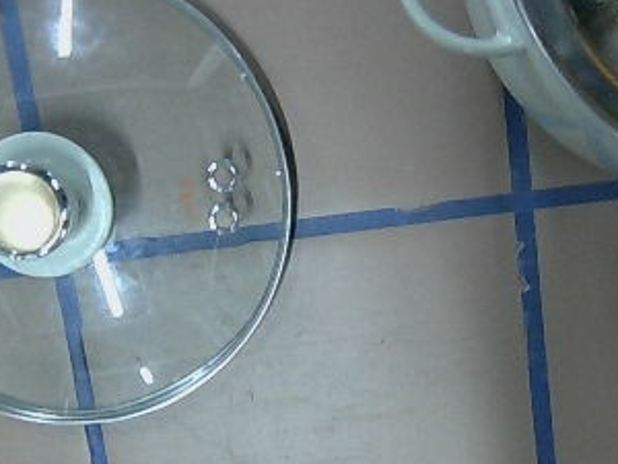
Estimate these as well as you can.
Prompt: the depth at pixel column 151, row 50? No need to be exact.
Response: about 19 inches

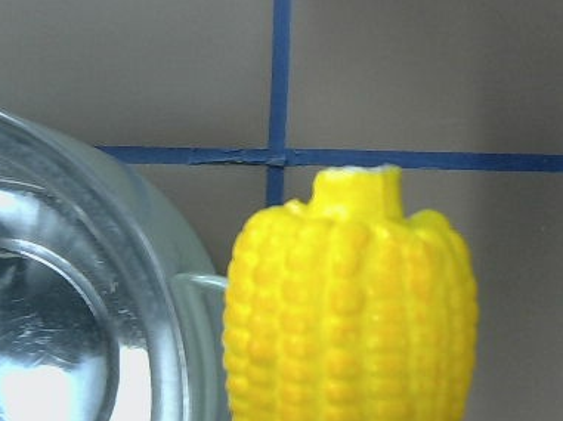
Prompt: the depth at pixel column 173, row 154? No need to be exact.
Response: about 16 inches

